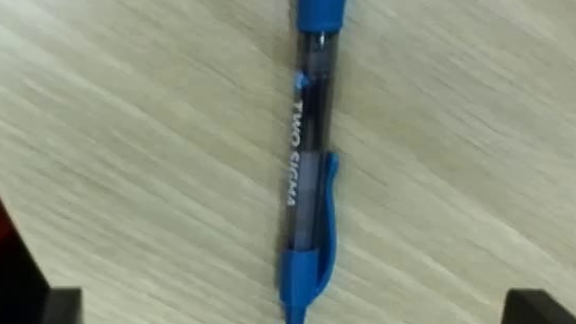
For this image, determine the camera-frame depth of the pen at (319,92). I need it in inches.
Depth: 7.8 in.

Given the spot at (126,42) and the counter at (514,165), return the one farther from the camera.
The counter at (514,165) is further away.

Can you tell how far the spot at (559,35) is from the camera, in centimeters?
Roughly 21.7 cm from the viewpoint.

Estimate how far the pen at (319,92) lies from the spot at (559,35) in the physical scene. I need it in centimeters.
Looks like 6.5 cm.

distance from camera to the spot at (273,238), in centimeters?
It's about 21.9 cm away.

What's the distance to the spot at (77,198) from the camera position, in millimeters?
I'd estimate 203 mm.

